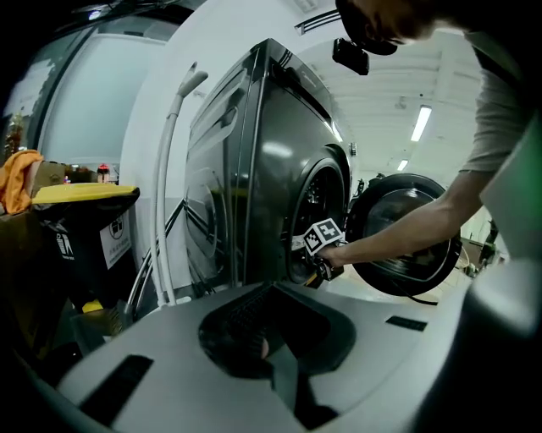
Prompt: Does the spot at <196, 127> appear closer to the camera than the spot at <303, 125> in this picture? Reply YES or NO.
Response: NO.

Prompt: How far is the spot at <371, 119> beyond the spot at <354, 145> as seen from the camera? Give it in cm. Say it as you would aloud.
Response: One hundred fifty centimetres.

Prompt: What's the depth of the spot at <325, 139> in this frame? Give it in cm. Say it as you would aloud.
Response: Twenty-seven centimetres.

Prompt: Guess how far the spot at <179, 231> is from the lens. Give it in cm. Say it as you would aloud.
Response: Fifty-two centimetres.

Prompt: what depth is the spot at <182, 269> at
Give it in cm. Say it as you would aloud.
Response: Fifty-six centimetres.

Prompt: Please compute the straight-line distance between the spot at <179, 231> and the spot at <354, 145>. Give it in cm. Say it as you would aloud.
Response: Eighty-five centimetres.

